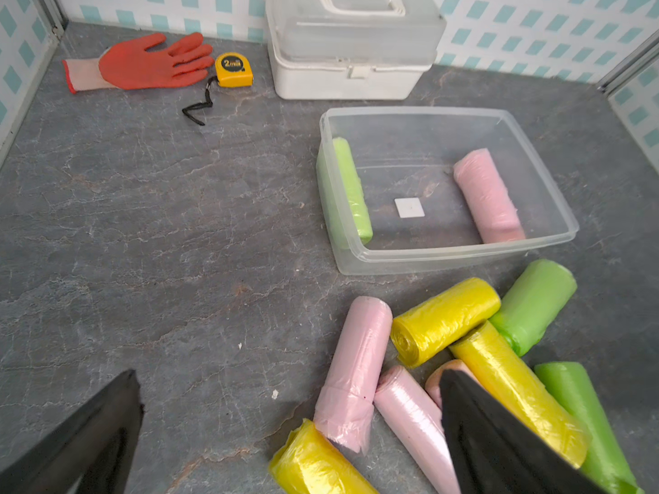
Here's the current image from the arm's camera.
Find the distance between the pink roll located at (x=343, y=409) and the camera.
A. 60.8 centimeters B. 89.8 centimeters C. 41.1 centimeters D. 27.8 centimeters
D.
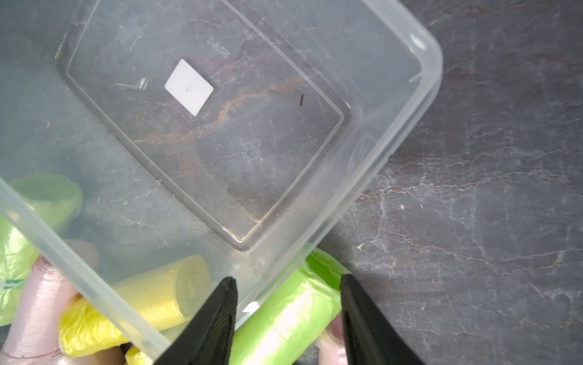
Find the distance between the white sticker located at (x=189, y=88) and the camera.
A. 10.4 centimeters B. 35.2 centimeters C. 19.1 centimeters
C.
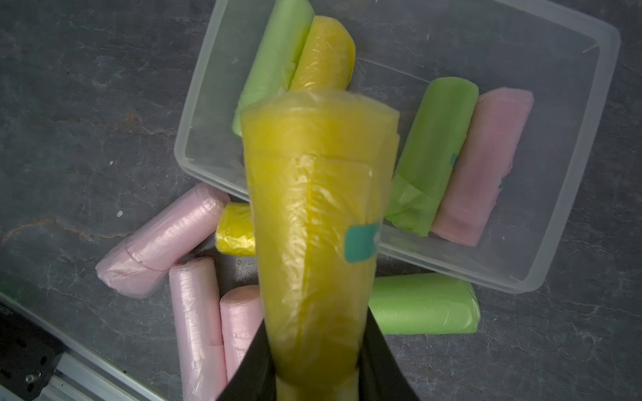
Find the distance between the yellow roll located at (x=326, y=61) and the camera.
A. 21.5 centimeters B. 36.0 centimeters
A.
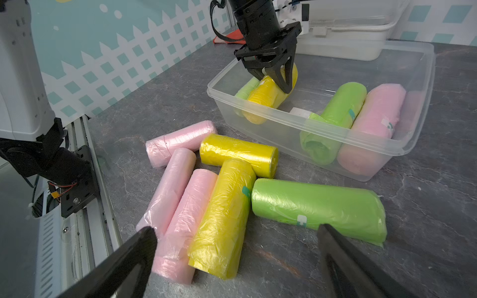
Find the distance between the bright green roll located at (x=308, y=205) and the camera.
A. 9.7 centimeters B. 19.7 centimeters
B.
